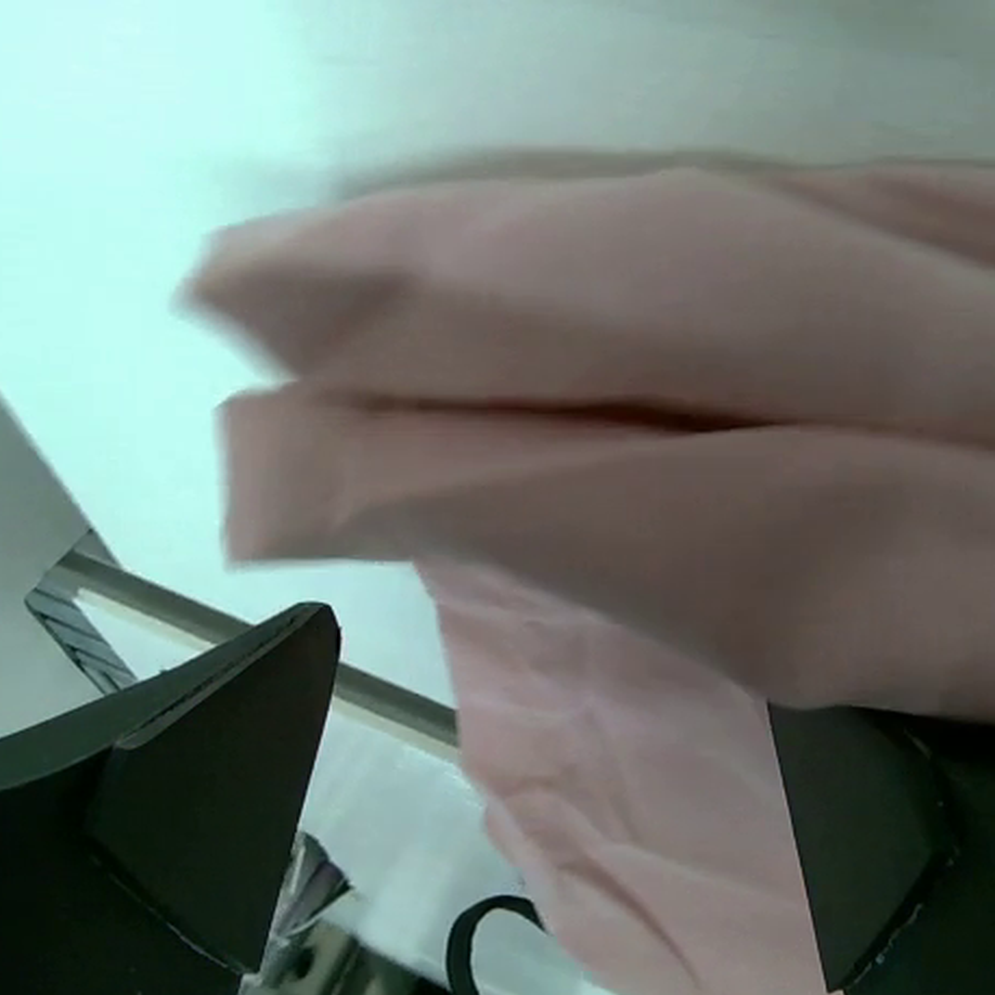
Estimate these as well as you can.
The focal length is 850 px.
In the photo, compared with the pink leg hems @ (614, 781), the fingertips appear higher.
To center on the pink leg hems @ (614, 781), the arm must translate right.
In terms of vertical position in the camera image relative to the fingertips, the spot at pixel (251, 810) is further down.
